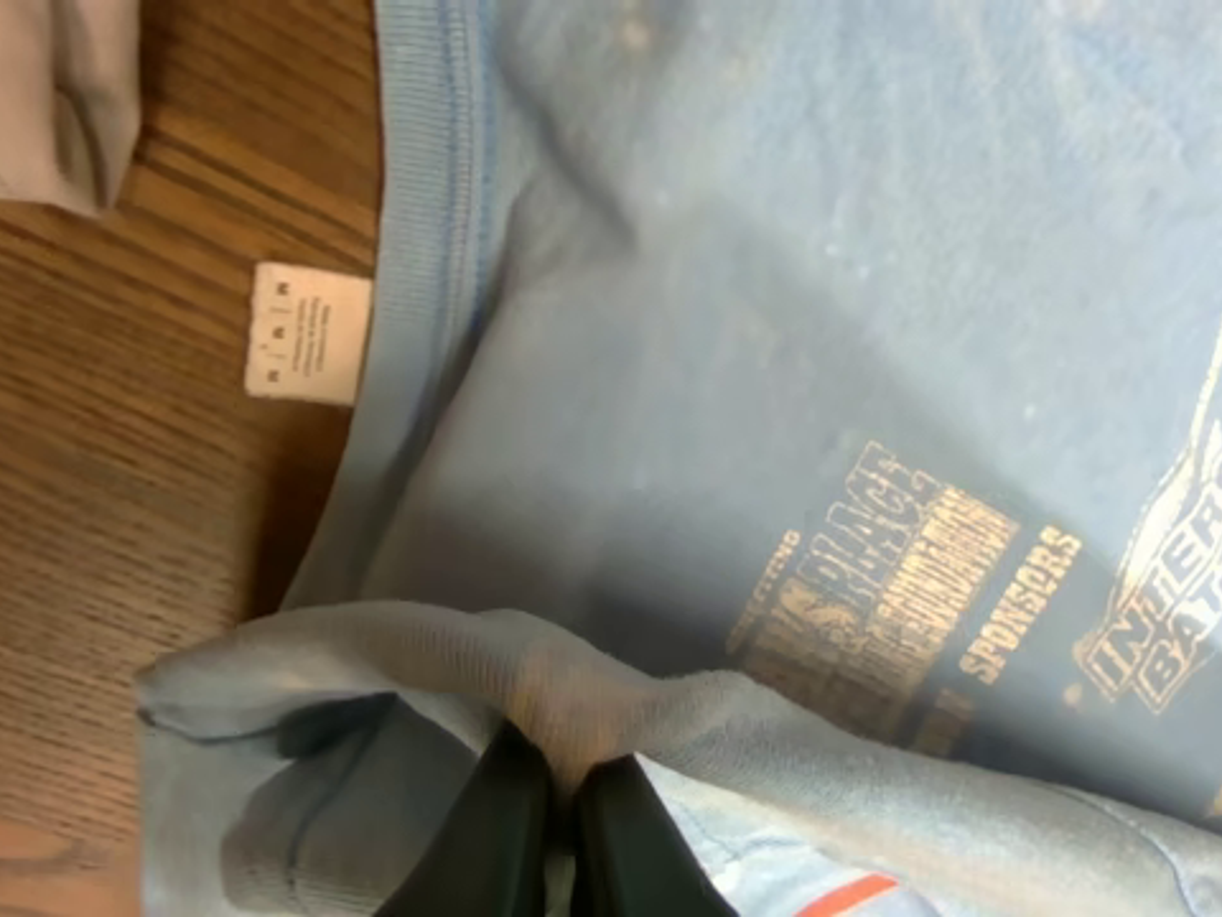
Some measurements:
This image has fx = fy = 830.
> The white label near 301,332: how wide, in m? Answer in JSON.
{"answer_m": 0.022}
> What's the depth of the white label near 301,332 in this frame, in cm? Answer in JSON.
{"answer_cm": 16.8}
